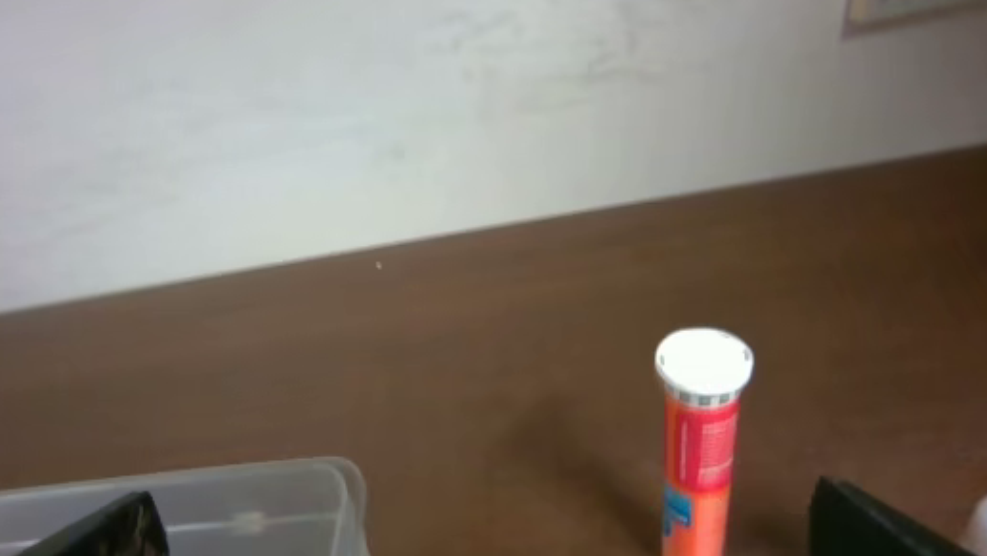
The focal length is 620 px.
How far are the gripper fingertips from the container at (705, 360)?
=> 16.1 cm
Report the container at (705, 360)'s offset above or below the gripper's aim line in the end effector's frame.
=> down by 4.4 cm
